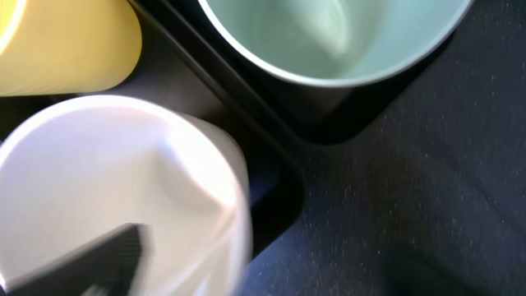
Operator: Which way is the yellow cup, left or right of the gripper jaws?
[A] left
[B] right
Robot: [A] left
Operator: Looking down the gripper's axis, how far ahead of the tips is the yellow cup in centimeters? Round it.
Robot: 2 centimetres.
